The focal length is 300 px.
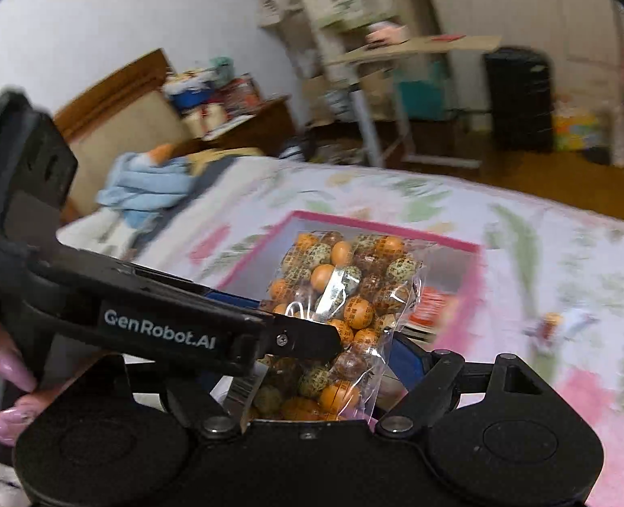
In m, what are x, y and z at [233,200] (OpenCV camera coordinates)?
(-0.230, -0.156, 0.850)

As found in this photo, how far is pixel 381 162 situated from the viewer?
1170 mm

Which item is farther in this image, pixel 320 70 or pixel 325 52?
pixel 320 70

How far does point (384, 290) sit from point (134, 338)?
10.6cm

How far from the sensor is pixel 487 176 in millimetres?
1173

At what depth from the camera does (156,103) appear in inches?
44.99

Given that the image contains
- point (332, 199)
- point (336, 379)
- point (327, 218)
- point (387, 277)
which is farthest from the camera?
point (332, 199)

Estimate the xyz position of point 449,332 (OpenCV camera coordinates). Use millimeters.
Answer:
(130, 73, 256)

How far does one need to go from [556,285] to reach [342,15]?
4.613 feet

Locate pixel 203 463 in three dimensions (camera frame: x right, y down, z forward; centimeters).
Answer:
(-2.0, 3.8, 4.2)

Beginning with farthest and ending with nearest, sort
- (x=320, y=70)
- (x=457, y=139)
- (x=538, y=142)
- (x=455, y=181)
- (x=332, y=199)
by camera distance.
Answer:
(x=320, y=70) → (x=457, y=139) → (x=538, y=142) → (x=332, y=199) → (x=455, y=181)

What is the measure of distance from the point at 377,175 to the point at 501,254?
354 millimetres

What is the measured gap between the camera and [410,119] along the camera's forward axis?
138.3cm

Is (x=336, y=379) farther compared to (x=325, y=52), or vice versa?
(x=325, y=52)

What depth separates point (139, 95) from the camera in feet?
3.666

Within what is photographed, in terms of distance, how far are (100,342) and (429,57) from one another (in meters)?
1.826

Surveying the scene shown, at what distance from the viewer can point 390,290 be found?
0.137 m

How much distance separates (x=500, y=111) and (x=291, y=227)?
1.366 meters

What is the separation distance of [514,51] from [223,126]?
1433 millimetres

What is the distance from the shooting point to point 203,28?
4.060 ft

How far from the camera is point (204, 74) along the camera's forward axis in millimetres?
1170

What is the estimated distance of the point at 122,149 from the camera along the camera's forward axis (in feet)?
3.549
